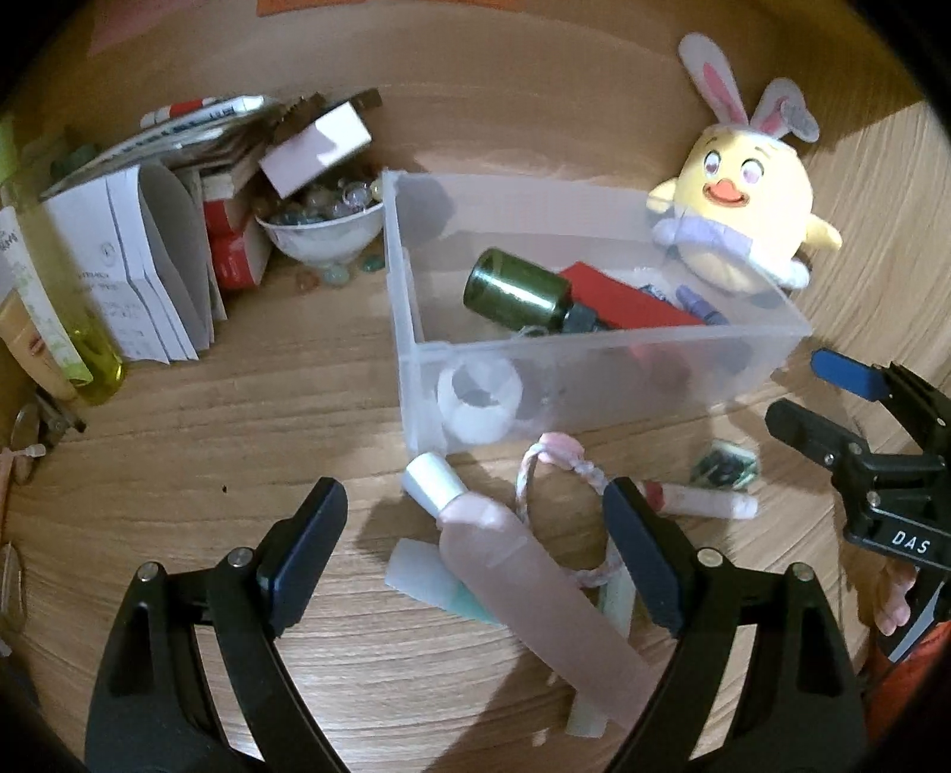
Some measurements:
* **the pink bottle z distance from camera:** 12 centimeters.
* **gripper opening for the white cap:** 2 centimeters.
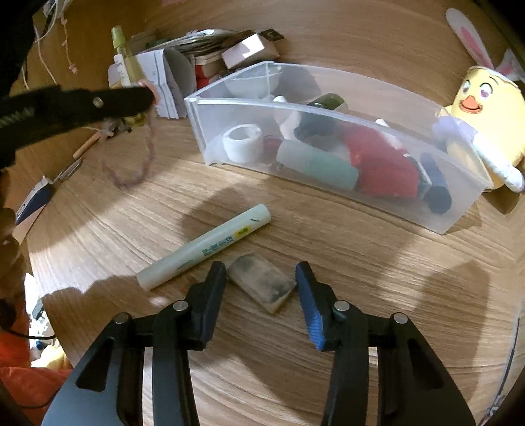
* **the dirty eraser z distance from camera:** 12 centimeters.
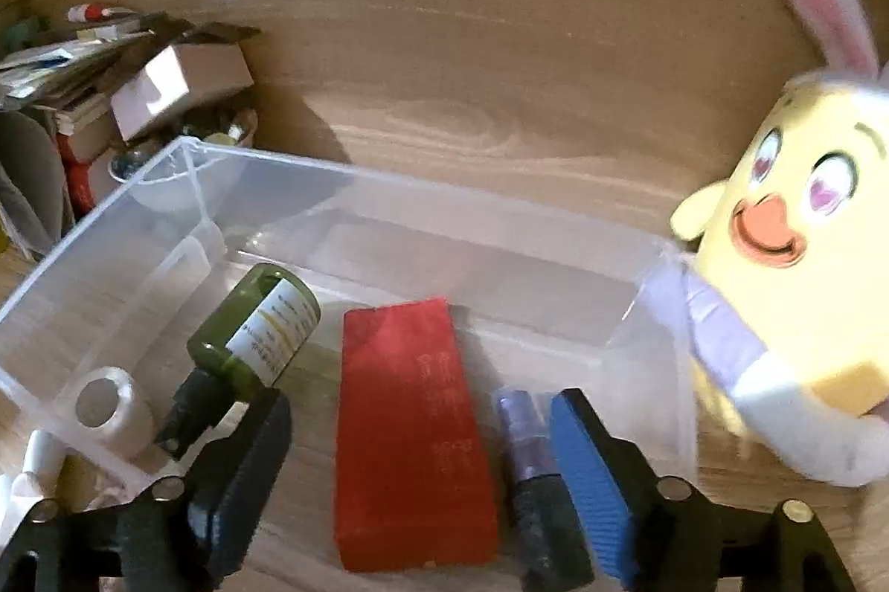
* **the green bottle z distance from camera:** 18 centimeters.
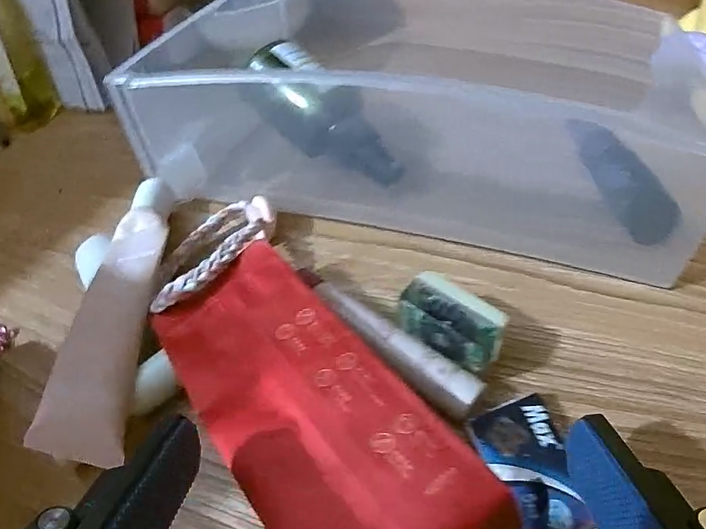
* **the green box z distance from camera:** 15 centimeters.
